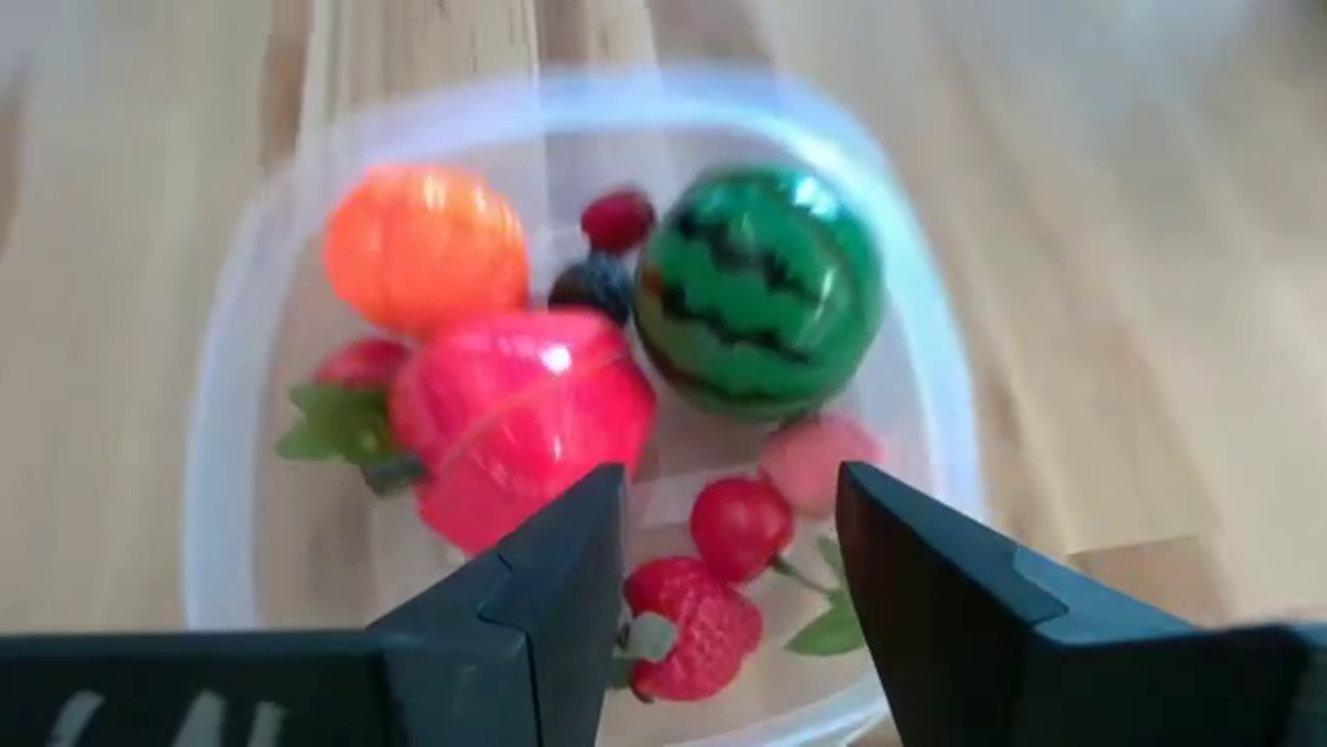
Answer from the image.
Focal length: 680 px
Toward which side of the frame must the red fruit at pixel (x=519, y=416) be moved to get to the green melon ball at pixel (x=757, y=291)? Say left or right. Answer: right
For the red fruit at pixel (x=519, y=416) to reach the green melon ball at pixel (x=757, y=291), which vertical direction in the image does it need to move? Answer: up
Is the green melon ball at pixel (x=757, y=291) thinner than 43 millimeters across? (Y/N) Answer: N
